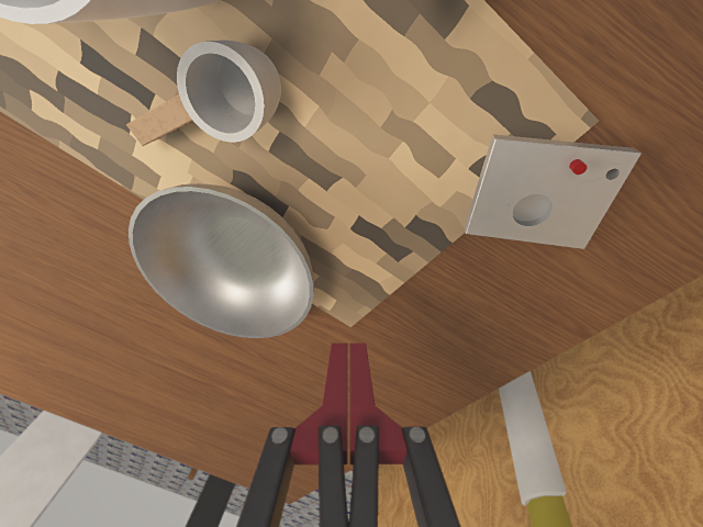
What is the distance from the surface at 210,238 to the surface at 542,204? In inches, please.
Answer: approximately 9.8 inches
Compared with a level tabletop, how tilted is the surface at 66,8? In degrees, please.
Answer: approximately 0°
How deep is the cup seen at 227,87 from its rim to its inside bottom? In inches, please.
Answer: approximately 1.2 inches
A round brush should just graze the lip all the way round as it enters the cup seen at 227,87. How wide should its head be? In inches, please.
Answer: approximately 1.5 inches
